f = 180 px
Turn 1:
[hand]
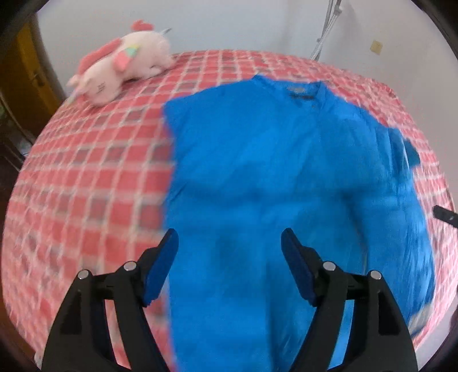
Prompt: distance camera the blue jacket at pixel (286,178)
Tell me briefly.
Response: 208 millimetres from the camera.

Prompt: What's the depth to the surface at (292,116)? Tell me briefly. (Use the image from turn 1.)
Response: Around 268 millimetres.

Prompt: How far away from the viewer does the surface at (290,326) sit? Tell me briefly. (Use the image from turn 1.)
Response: About 127 millimetres from the camera.

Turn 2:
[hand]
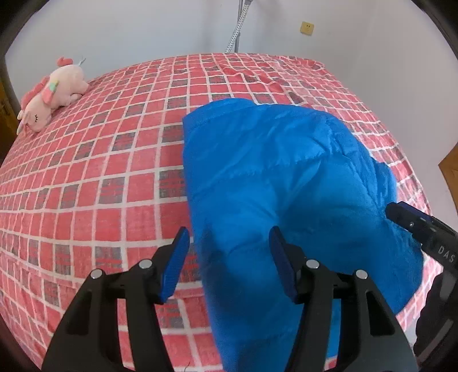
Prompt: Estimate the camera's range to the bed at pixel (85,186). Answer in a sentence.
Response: It's about 206 millimetres away.

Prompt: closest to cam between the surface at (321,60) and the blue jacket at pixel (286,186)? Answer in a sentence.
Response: That's the blue jacket at pixel (286,186).

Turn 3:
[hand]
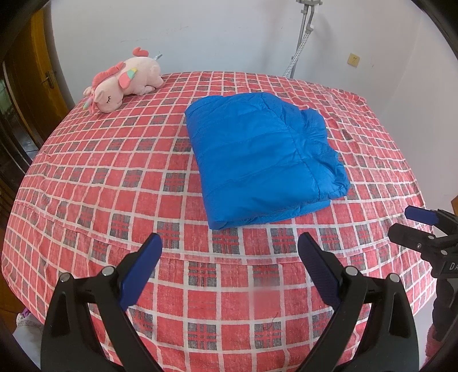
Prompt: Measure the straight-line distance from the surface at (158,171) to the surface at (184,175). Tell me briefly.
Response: Estimated: 57 millimetres.

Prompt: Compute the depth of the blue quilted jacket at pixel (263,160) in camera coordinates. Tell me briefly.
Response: 243 millimetres or so.

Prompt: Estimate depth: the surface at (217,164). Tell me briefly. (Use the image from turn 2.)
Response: 168 millimetres.

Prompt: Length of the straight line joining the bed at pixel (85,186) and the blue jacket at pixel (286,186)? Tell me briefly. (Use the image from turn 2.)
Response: Just about 280 millimetres.

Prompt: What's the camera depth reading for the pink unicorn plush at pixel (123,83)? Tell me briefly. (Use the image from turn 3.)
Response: 412 millimetres or so.

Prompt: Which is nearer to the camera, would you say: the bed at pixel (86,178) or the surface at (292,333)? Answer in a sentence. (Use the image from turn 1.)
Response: Pretty sure it's the surface at (292,333).

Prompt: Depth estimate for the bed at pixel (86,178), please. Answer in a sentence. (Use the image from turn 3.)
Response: That's 310 millimetres.

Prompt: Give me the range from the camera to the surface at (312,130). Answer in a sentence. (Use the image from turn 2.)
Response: It's 164 millimetres away.

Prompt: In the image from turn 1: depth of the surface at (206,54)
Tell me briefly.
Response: 459 millimetres, roughly.

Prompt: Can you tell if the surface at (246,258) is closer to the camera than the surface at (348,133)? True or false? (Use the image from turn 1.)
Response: true

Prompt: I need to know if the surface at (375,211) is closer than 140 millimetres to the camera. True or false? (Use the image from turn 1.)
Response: false

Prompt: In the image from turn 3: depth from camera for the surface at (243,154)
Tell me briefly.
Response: 252 millimetres.

